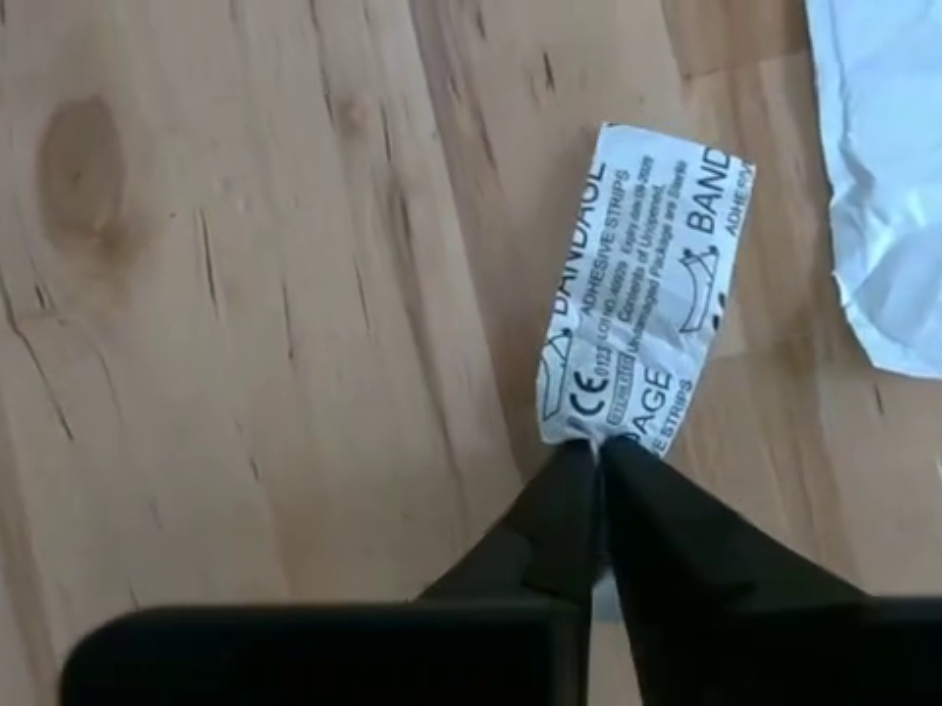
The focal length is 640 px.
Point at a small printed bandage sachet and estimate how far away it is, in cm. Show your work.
Position in the image: (642, 289)
Endpoints: (602, 442), (684, 139)
Size in the image = √((684 - 602)² + (442 - 139)²) = 314 px
Real size ≈ 4.1 cm
Distance from the camera = focal length × real size / size in the image = 640 × 4.1 / 314 = 8.4 cm
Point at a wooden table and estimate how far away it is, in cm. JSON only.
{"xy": [201, 295], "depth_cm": 8.3}
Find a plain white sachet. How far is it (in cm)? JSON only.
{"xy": [911, 187], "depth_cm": 8.1}
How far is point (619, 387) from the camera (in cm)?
8.5
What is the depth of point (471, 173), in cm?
8.0
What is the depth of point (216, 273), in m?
0.08
